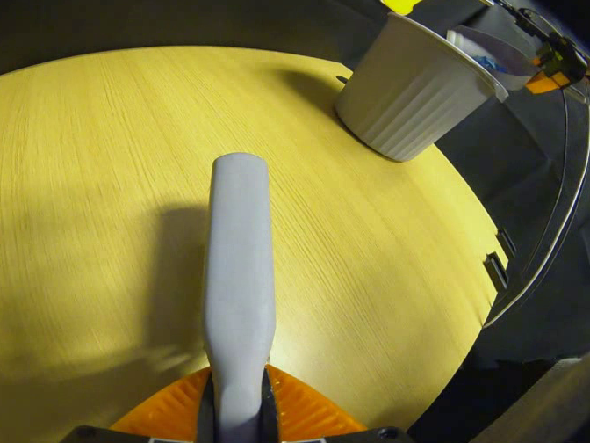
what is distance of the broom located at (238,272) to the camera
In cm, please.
The z-distance from the camera to the broom located at (238,272) is 12.9 cm.
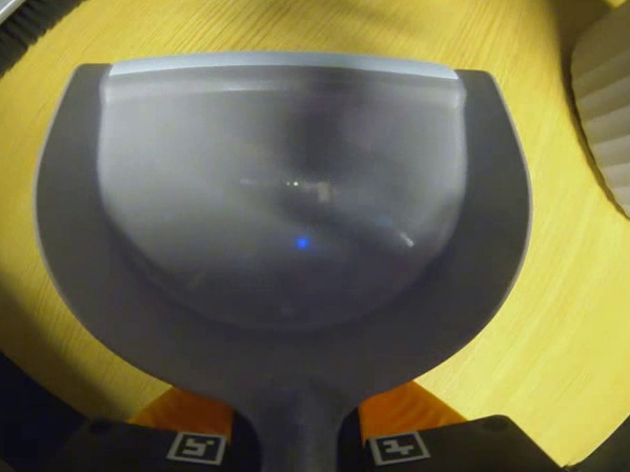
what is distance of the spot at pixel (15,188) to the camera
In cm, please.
The z-distance from the camera to the spot at pixel (15,188) is 15.9 cm.
